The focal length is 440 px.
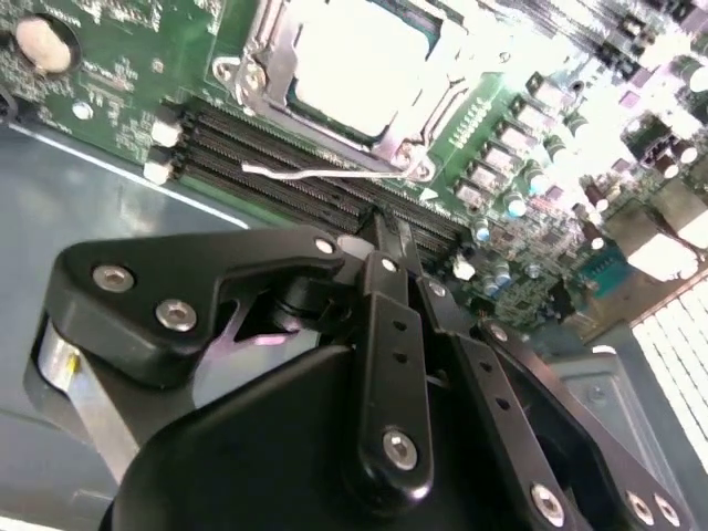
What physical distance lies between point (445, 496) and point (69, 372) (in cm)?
6.6

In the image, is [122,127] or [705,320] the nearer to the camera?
[705,320]

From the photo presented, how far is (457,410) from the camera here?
3.46 inches

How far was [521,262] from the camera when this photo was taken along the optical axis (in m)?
0.23

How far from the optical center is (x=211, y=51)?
17.3 cm

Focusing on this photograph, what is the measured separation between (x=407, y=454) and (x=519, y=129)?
154 millimetres

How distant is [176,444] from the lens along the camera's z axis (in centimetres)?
5.8

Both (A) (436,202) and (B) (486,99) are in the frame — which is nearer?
(B) (486,99)

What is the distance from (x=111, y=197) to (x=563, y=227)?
21.3 cm

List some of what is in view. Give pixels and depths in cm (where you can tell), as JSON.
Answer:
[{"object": "thin wire lever", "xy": [331, 170]}, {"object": "cpu", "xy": [355, 62], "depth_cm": 16.4}]

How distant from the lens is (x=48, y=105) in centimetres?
19.3

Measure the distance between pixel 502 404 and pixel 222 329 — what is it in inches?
2.41

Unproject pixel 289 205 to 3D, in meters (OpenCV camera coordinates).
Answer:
(-0.031, -0.028, 0.216)

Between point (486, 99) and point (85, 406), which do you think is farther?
point (486, 99)

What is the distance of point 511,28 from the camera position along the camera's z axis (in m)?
0.16

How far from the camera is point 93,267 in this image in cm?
7.4

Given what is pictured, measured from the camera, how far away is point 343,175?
20.2 cm

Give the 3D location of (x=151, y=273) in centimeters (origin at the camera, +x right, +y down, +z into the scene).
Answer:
(-3.6, 0.2, 7.9)
